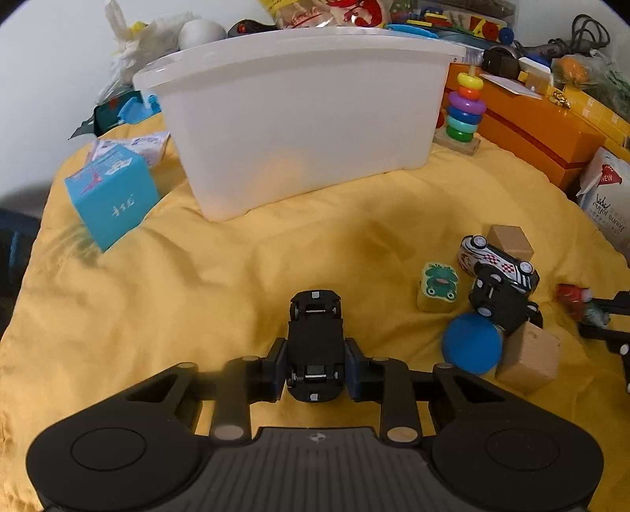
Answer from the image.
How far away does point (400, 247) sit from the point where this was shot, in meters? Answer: The depth is 0.193 meters.
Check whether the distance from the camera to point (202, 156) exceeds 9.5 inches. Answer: No
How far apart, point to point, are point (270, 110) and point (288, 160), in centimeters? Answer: About 4.5 centimeters.
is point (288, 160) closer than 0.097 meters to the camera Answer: No
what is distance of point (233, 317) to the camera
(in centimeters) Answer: Estimated at 16.0 centimeters.
